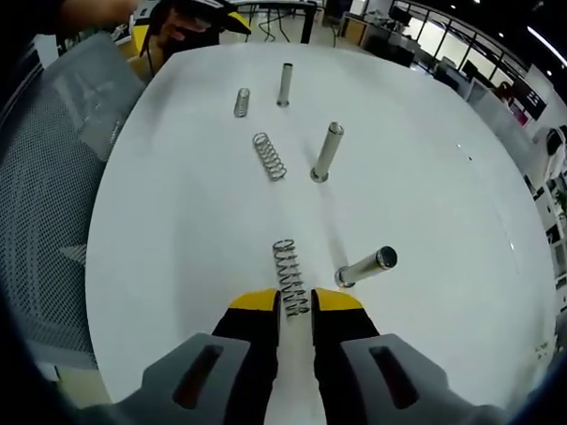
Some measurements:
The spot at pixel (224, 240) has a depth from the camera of 13.8 cm.
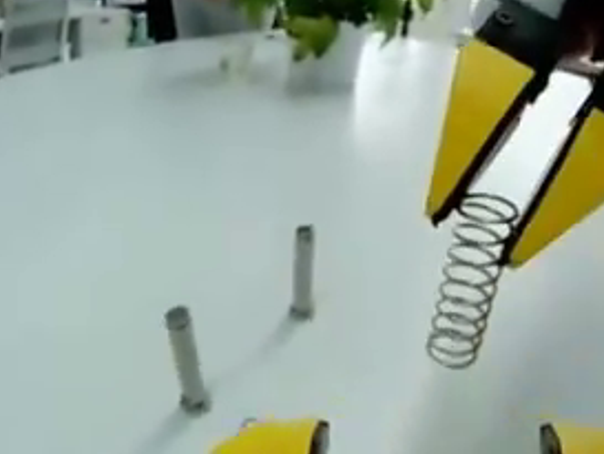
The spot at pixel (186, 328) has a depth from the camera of 19.1 cm.
